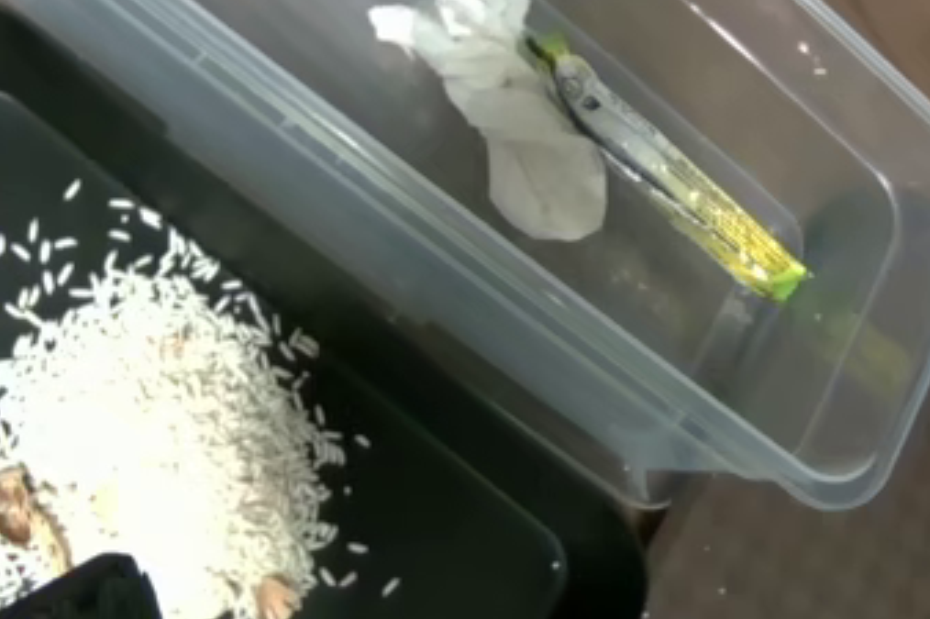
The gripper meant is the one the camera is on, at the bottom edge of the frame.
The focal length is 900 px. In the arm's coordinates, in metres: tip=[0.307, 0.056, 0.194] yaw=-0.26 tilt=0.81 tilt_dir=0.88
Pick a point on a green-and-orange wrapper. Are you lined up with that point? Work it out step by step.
Green-and-orange wrapper: pixel (675, 199)
Where the gripper would land if it went straight down: (273, 544)
Gap right in the image ≈ 0.122 m
Gap up in the image ≈ 0.118 m
Image right, in the arm's axes = (cos(yaw), sin(yaw)) = (cos(-0.26), sin(-0.26)) = (0.966, -0.257)
Image up, in the arm's axes = (-sin(yaw), cos(yaw)) = (0.257, 0.966)
Move = gap right * image right + gap up * image up = 0.122 * (0.966, -0.257) + 0.118 * (0.257, 0.966) = (0.148, 0.083) m
Target = tip + move = (0.307, 0.056) + (0.148, 0.083) = (0.455, 0.139) m
Distance to move = sqrt(0.148^2 + 0.083^2) = 0.170 m
Lined up (within 0.02 m)? 0.170 >= 0.02, so no
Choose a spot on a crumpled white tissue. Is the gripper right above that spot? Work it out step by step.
Crumpled white tissue: pixel (513, 100)
Where the gripper would land if it went straight down: (273, 544)
Gap right in the image ≈ 0.060 m
Gap up in the image ≈ 0.143 m
Image right, in the arm's axes = (cos(yaw), sin(yaw)) = (cos(-0.26), sin(-0.26)) = (0.966, -0.257)
Image up, in the arm's axes = (-sin(yaw), cos(yaw)) = (0.257, 0.966)
Move = gap right * image right + gap up * image up = 0.060 * (0.966, -0.257) + 0.143 * (0.257, 0.966) = (0.095, 0.123) m
Target = tip + move = (0.307, 0.056) + (0.095, 0.123) = (0.402, 0.179) m
Distance to move = sqrt(0.095^2 + 0.123^2) = 0.155 m
Lined up (within 0.02 m)? 0.155 >= 0.02, so no
